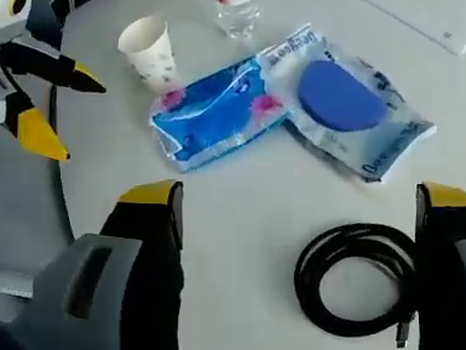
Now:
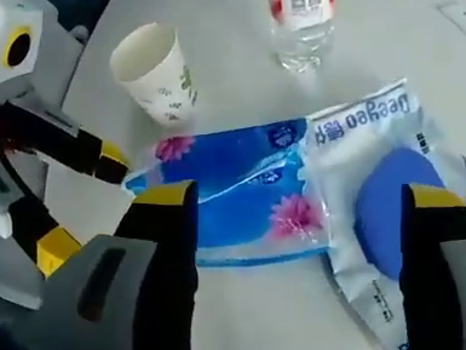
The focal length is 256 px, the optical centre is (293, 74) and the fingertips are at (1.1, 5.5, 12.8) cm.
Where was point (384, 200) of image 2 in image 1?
[315, 88]
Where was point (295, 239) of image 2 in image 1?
[269, 115]
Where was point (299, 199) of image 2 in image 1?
[265, 95]
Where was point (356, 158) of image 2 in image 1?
[291, 70]
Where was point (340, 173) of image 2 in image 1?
[284, 80]
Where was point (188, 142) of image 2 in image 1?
[181, 92]
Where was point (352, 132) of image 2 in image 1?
[284, 58]
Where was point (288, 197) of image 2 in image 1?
[257, 96]
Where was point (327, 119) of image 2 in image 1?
[267, 54]
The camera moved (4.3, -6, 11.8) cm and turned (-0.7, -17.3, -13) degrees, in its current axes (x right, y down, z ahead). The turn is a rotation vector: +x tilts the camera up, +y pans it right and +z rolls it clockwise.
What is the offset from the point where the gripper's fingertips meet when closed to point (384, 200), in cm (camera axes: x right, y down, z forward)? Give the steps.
Match in image 1: (315, 88)
Lens distortion: too large to triangulate
Depth by eye ≈ 15.2 cm
Right of the camera ≈ 6.2 cm
Down from the camera ≈ 8.6 cm
Offset = (right, down, depth) - fingertips = (6.2, 8.6, 15.2) - (1.1, 5.5, 12.8) = (5.1, 3.1, 2.4) cm
Between the fingers? no
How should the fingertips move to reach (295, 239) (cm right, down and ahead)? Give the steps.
Match in image 1: (269, 115)
Lens distortion: too large to triangulate
Depth by eye ≈ 13.3 cm
Right of the camera ≈ 0.2 cm
Down from the camera ≈ 10.1 cm
Offset = (right, down, depth) - fingertips = (0.2, 10.1, 13.3) - (1.1, 5.5, 12.8) = (-0.9, 4.6, 0.5) cm
Between the fingers? no
